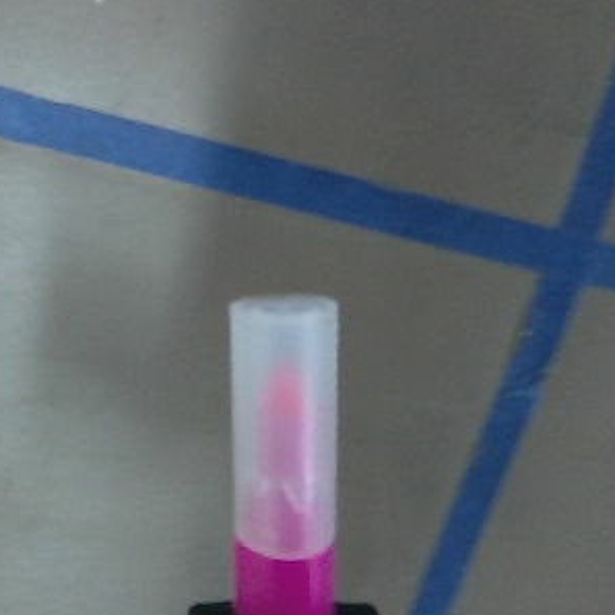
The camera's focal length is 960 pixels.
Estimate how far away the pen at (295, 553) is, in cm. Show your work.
True span ≈ 1.5 cm
Endpoints: (236, 553), (333, 553)
Span in the image = 333 − 236 = 97 px
Distance from the camera = focal length × true span / span in the image = 960 × 1.5 / 97 = 14.8 cm
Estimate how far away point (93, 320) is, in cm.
21.1
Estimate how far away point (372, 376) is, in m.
0.218
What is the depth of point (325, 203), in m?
0.207
